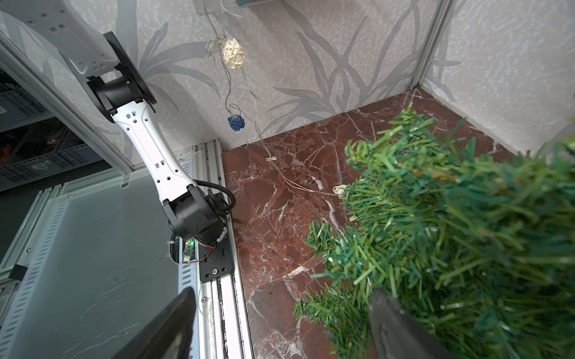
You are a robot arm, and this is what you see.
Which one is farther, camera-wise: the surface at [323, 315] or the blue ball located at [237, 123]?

blue ball located at [237, 123]

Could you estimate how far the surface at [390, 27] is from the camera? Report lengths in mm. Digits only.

583

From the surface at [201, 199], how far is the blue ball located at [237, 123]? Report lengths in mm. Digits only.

350

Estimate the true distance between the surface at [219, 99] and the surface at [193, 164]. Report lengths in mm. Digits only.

200

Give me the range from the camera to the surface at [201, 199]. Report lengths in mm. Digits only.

357

